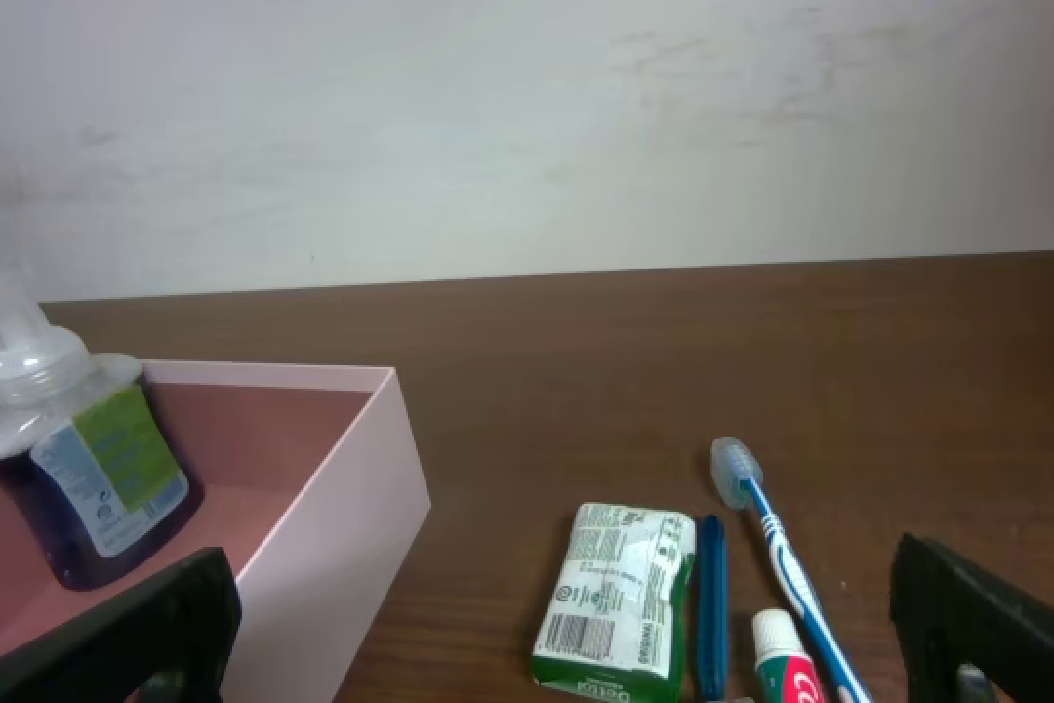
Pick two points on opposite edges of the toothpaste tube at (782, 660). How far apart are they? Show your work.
True span ~ 1.9 cm
Edge pixels: (756, 670), (805, 652)
Span in the image = sqrt((805 - 756)**2 + (670 - 652)**2) = 52 px
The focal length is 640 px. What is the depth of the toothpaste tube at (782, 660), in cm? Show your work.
Distance from the camera = focal length * true span / span in the image = 640 * 1.9 / 52 = 23.4 cm
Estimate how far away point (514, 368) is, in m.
0.484
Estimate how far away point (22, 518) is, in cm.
31.9
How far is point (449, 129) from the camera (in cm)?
57.4
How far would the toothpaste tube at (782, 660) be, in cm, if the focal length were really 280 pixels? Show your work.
Distance from the camera = focal length * true span / span in the image = 280 * 1.9 / 52 = 10.2 cm
